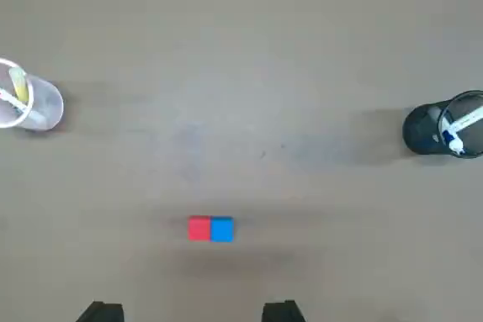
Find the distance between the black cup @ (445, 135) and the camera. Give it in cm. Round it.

Around 46 cm.

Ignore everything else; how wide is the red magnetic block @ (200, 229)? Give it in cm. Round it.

Around 3 cm, I'd say.

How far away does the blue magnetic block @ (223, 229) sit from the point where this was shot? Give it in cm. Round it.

Approximately 52 cm.

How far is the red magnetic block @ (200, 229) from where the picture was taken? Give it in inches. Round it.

Around 21 in.

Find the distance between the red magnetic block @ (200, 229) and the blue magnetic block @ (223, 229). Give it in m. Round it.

Straight line: 0.04 m.

